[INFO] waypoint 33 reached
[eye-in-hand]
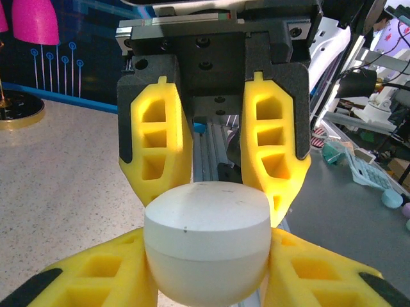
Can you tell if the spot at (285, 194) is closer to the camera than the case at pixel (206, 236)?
No
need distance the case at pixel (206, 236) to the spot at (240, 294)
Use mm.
21 millimeters
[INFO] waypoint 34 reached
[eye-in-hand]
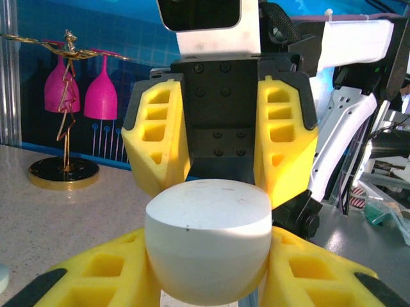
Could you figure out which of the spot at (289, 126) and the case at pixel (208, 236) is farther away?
The spot at (289, 126)
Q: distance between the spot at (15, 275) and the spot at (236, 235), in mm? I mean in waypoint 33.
333 millimeters
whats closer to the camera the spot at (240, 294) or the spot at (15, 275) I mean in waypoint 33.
The spot at (240, 294)
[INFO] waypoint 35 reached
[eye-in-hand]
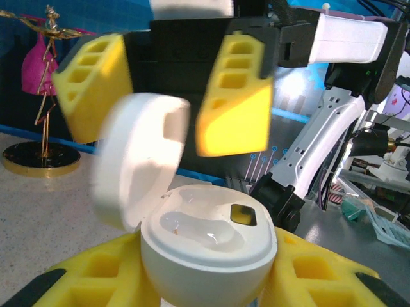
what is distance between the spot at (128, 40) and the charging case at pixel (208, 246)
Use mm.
127 millimeters
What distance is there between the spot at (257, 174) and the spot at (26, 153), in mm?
612 millimeters
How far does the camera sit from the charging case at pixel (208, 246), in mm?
64 millimeters
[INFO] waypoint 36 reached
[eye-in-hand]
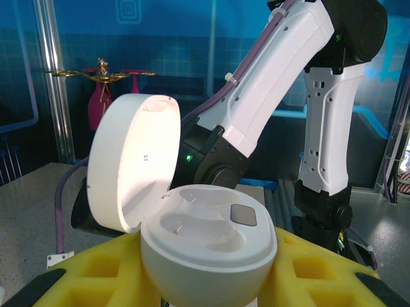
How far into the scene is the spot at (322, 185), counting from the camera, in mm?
390 millimeters
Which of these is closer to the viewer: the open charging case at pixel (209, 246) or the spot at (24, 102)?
The open charging case at pixel (209, 246)
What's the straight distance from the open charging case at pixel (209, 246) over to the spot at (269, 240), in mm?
19 millimeters
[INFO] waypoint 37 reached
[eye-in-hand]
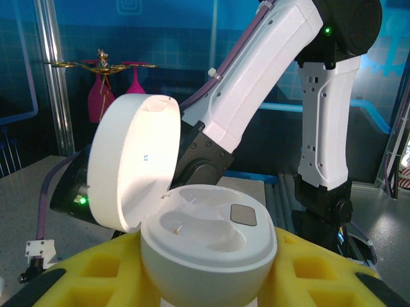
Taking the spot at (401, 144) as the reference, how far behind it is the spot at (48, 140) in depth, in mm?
171 millimeters
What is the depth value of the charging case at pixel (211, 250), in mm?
73 millimeters
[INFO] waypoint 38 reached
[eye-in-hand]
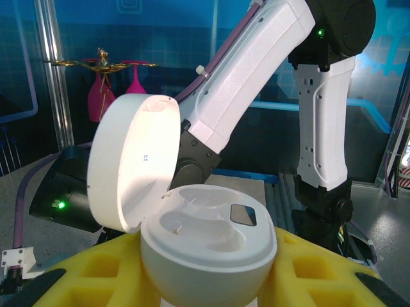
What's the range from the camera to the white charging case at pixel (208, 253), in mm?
68 millimeters
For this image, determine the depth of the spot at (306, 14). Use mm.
255 millimeters
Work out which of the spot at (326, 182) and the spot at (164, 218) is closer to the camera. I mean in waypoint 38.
The spot at (164, 218)
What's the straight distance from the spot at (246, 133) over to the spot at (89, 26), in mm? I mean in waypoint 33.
650 millimeters
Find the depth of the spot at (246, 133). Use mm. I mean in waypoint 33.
103 millimeters
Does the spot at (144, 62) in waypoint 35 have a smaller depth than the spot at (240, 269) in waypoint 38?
No
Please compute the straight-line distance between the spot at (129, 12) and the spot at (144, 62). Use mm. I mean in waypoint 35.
578 millimeters
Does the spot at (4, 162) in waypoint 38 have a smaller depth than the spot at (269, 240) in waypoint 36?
No
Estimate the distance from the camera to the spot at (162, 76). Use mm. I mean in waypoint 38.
744 millimeters
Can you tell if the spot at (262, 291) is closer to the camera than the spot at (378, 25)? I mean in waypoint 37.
Yes
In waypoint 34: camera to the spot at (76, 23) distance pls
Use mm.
670 millimeters
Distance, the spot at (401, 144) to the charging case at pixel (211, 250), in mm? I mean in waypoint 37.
772 millimeters
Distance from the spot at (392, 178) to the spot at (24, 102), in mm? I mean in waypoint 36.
1060 millimeters
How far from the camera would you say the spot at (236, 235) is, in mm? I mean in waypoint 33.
63 millimeters
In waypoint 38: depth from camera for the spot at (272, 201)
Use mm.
642 millimeters
